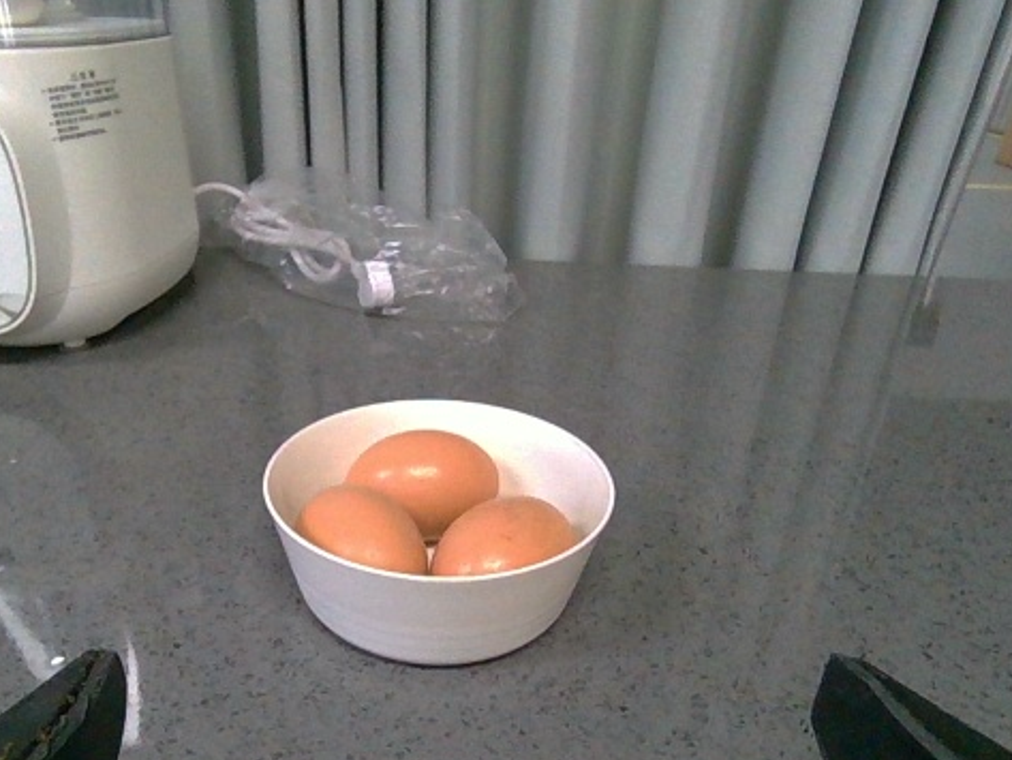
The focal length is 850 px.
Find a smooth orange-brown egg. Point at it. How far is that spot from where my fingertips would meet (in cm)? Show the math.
Where the fingertips would meet: pixel (453, 679), depth ≈ 10.0 cm
Smooth orange-brown egg: pixel (510, 532), depth ≈ 26.7 cm
Forward = object depth − fingertip depth = 26.7 − 10.0 = 16.7 cm
Right of the fingertips ≈ 3.1 cm
Down from the fingertips ≈ -0.9 cm
Straight-line distance = √(forward² + right² + down²) = √(16.7² + 3.1² + (-0.9)²) = 17.0 cm
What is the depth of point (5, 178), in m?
0.422
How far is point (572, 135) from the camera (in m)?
0.648
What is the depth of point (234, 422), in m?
0.430
